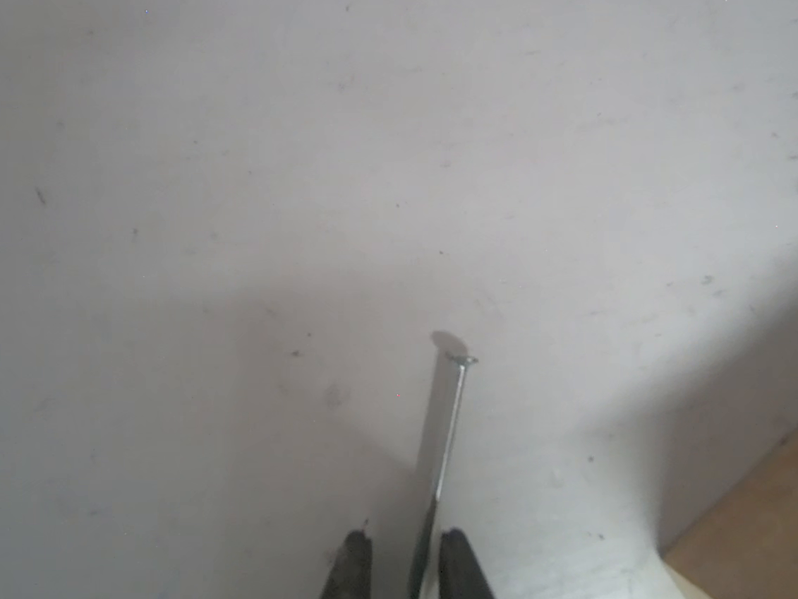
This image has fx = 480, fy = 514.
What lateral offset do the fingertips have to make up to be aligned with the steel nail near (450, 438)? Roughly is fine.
right 1 cm

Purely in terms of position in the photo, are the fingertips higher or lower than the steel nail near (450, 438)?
lower

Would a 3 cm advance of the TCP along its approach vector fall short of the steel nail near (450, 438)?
no

